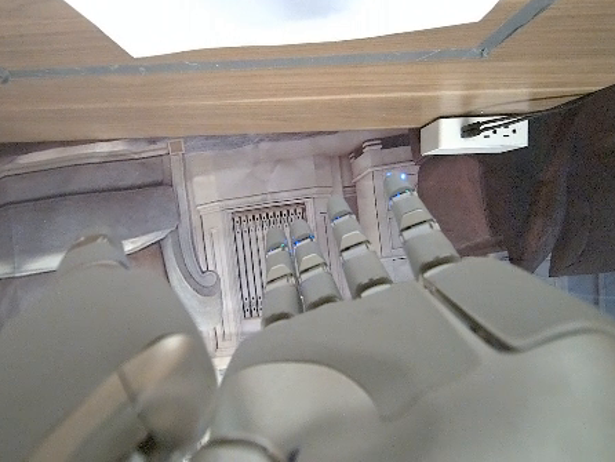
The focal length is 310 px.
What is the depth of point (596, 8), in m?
0.222
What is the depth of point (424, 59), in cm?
29.5
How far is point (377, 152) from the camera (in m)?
0.565
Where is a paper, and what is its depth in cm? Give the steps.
Location: (168, 8)
Edges: (77, 11), (488, 11)
Size in pixels = 488 - 77 = 411 px
Physical size: about 28.5 cm
Depth = focal length * physical size / size in pixels = 310 * 28.5 / 411 = 21.5 cm
